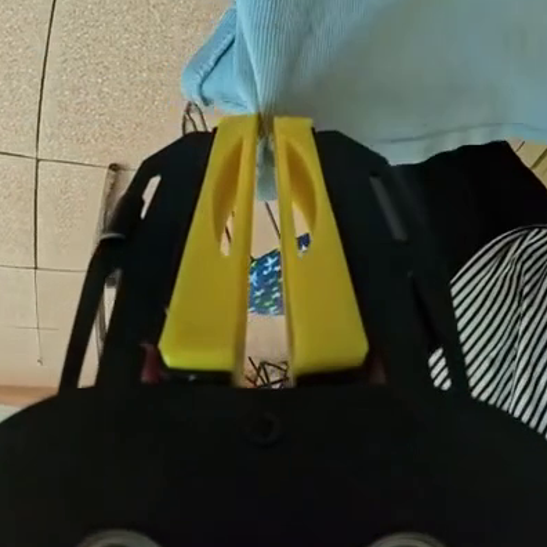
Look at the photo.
From this vantage point, how far off is the surface at column 363, row 337? In inches, please. Tell me briefly. Answer: It's 2.9 in away.
How far is the surface at column 329, row 359 from where the picture was taken? In inches, please. Tell me briefly. Answer: That's 2.8 in.
How far back from the lens is the surface at column 84, row 437? In inches, please. Tell me briefly. Answer: Estimated at 2.2 in.
